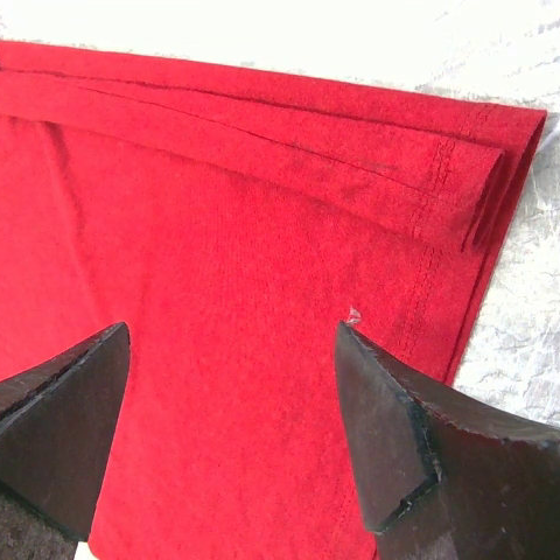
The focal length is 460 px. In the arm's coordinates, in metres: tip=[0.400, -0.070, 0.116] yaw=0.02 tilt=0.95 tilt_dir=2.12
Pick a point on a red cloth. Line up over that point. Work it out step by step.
Red cloth: at (219, 209)
Going straight down, the gripper lands at: (354, 298)
Gap right in the picture ~ -0.084 m
Gap up in the picture ~ 0.046 m
Picture right, in the arm's axes = (cos(yaw), sin(yaw)) = (cos(0.02), sin(0.02)) = (1.000, 0.020)
Picture up, in the arm's axes = (-sin(yaw), cos(yaw)) = (-0.020, 1.000)
Move = gap right * picture right + gap up * picture up = -0.084 * (1.000, 0.020) + 0.046 * (-0.020, 1.000) = (-0.085, 0.044) m
New position = tip + move = (0.400, -0.070) + (-0.085, 0.044) = (0.315, -0.026) m
Length of the move = sqrt((-0.085)**2 + 0.044**2) = 0.096 m
Already lined up (within 0.02 m)? 0.096 >= 0.02, so no
